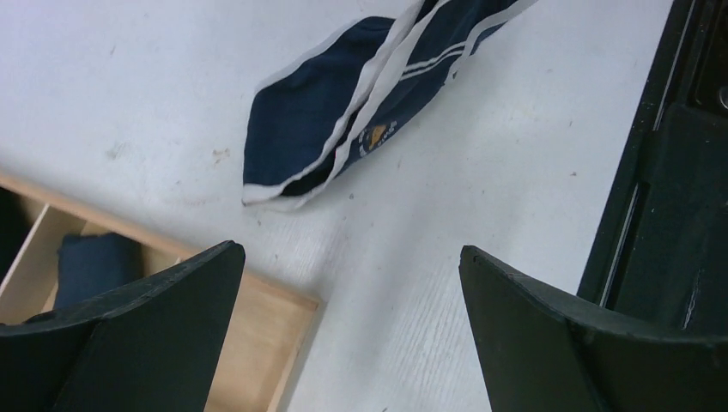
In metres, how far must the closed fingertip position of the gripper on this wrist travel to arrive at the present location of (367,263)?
0.186

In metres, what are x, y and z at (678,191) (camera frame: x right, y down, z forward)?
(0.302, -0.018, 0.350)

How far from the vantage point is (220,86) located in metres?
0.355

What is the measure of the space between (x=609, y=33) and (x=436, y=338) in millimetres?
352

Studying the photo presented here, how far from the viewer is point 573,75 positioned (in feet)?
1.202

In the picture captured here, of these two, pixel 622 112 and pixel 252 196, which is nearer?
pixel 252 196

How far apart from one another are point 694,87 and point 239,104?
44.7 cm

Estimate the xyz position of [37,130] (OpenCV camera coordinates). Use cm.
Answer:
(-30.3, -7.5, 34.2)

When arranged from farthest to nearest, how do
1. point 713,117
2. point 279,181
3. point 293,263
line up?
1. point 713,117
2. point 293,263
3. point 279,181

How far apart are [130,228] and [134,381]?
0.241 m

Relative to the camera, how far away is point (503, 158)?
35.1cm

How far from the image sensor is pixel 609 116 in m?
0.361

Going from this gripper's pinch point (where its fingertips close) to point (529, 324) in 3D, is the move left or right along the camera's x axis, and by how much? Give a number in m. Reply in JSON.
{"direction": "right", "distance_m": 0.044}

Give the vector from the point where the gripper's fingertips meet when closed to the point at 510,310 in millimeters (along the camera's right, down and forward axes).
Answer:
(44, 9, -52)

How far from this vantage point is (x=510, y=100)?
0.360 metres

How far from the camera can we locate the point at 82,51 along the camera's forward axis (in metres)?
0.356

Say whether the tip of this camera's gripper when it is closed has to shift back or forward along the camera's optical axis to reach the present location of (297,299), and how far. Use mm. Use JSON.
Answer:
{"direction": "forward", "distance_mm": 131}

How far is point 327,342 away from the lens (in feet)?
1.054

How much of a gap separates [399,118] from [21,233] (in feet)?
1.083

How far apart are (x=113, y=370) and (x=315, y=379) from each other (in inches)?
10.50

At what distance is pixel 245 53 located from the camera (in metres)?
0.361

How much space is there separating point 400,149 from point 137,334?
29.4 centimetres

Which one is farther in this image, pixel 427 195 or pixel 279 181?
pixel 427 195

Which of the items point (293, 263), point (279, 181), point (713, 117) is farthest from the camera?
point (713, 117)

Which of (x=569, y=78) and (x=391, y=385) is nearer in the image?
(x=391, y=385)

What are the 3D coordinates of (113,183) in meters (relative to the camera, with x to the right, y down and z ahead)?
(-0.227, -0.025, 0.337)

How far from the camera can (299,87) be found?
0.352 metres
